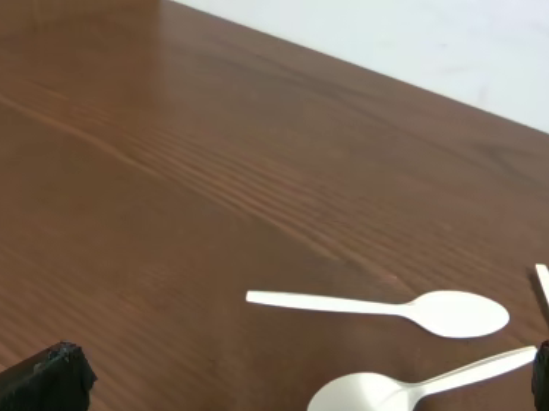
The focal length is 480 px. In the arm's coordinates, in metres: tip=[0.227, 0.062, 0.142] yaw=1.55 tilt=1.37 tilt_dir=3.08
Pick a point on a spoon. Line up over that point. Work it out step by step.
Spoon: pixel (369, 405)
Going straight down, the gripper lands: below the picture
Offset right in the picture ≈ 0.062 m
Offset up in the picture ≈ 0.077 m
Picture right, in the arm's axes = (cos(yaw), sin(yaw)) = (cos(1.55), sin(1.55)) = (0.021, 1.000)
Picture up, in the arm's axes = (-sin(yaw), cos(yaw)) = (-1.000, 0.021)
Move = offset right * picture right + offset up * picture up = 0.062 * (0.021, 1.000) + 0.077 * (-1.000, 0.021) = (-0.076, 0.064) m
Goal = tip + move = (0.227, 0.062) + (-0.076, 0.064) = (0.151, 0.126) m
Length of the move = sqrt((-0.076)^2 + 0.064^2) = 0.099 m
Lined up before the move (within 0.02 m)? 0.099 >= 0.02, so no
